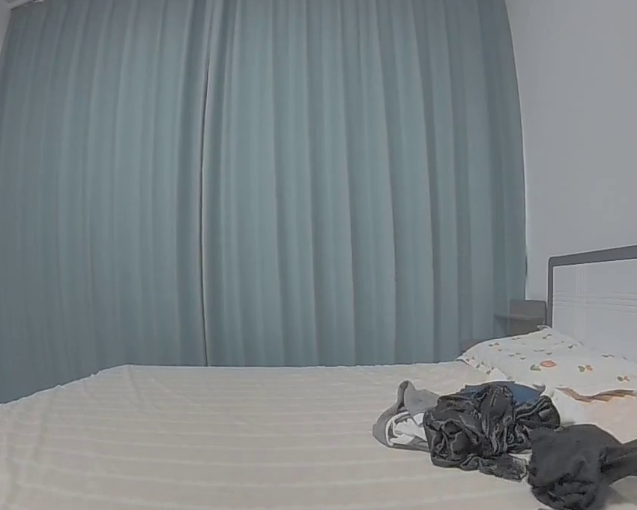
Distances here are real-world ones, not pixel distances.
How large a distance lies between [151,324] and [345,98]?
5.213ft

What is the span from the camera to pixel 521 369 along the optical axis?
1.045 meters

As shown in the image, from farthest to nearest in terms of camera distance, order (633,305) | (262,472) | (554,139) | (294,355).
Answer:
(294,355) > (554,139) > (633,305) > (262,472)

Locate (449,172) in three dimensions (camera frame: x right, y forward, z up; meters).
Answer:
(0.675, 1.984, 0.444)

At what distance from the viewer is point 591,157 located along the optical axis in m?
1.306

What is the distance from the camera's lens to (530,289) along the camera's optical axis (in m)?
1.828

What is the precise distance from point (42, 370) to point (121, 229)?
103.2 cm

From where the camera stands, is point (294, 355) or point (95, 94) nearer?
point (294, 355)

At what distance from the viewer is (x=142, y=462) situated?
0.657 meters

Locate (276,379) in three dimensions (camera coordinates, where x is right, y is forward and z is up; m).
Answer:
(-0.159, 1.367, -0.450)

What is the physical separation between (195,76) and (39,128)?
1097 mm

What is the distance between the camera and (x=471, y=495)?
0.497 m

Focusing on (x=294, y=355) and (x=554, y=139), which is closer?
(x=554, y=139)

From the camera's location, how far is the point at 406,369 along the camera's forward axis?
4.843 ft

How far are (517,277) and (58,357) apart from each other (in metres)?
2.688

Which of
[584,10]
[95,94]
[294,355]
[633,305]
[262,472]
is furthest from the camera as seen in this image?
[95,94]

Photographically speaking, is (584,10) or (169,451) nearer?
(169,451)

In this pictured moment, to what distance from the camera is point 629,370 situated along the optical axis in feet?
2.988

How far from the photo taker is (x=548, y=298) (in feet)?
5.160

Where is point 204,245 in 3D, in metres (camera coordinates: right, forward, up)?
(-0.598, 2.029, 0.058)

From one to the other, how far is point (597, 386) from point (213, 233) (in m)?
1.829

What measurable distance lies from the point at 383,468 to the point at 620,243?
3.732 ft

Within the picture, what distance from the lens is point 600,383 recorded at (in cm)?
89.1
